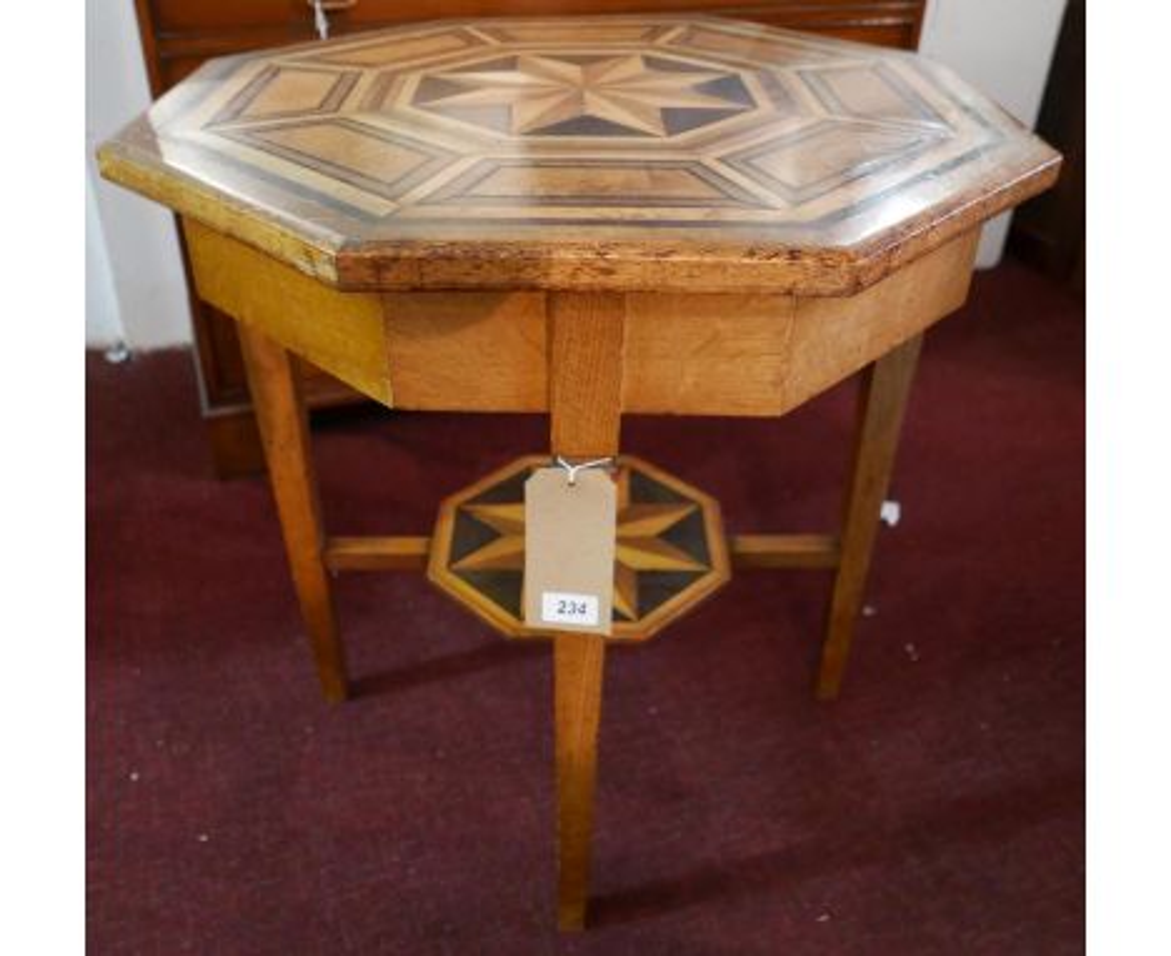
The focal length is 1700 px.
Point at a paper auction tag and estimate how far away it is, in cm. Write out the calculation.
Position in the image: (569, 549)
Endpoints: (566, 474), (569, 629)
Size in pixels = sqrt((569 - 566)**2 + (629 - 474)**2) = 155 px
Actual size ~ 11.8 cm
Depth = focal length * actual size / size in pixels = 1700 * 11.8 / 155 = 129.4 cm
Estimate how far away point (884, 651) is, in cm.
191.1
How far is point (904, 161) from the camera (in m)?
1.289
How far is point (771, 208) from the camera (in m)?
1.204
